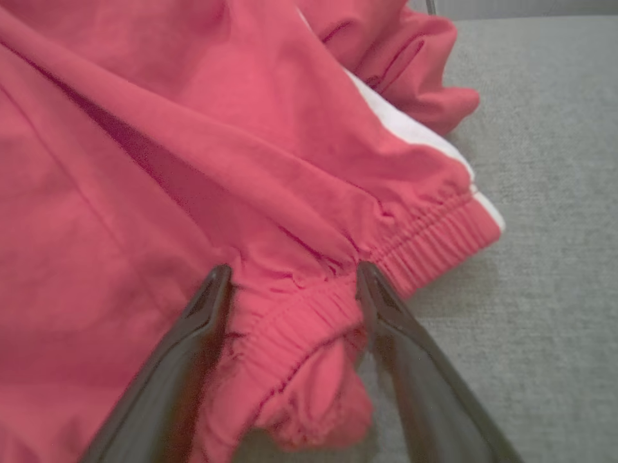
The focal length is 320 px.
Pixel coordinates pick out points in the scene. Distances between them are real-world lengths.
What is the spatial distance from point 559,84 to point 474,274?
0.104m

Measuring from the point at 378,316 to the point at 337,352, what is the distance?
0.057ft

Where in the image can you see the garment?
(105, 160)

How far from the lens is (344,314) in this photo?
94 millimetres

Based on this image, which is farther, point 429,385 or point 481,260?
point 481,260

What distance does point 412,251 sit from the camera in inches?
3.93

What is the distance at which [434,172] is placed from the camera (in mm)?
101

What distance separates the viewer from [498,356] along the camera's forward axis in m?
0.092

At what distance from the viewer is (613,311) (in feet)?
0.304

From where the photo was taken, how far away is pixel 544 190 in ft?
0.378

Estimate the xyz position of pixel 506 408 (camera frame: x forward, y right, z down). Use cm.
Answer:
(8.5, 5.5, 4.9)

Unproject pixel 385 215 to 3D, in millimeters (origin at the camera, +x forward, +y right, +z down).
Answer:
(105, 25, -5)

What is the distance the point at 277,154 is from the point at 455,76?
4.09 inches

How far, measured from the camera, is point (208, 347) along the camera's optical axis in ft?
0.251

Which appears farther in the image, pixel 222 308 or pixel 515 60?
pixel 515 60

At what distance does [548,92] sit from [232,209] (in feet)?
0.472

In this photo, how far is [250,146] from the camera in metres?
0.106

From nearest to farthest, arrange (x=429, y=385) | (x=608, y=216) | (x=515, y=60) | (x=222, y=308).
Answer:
(x=429, y=385)
(x=222, y=308)
(x=608, y=216)
(x=515, y=60)
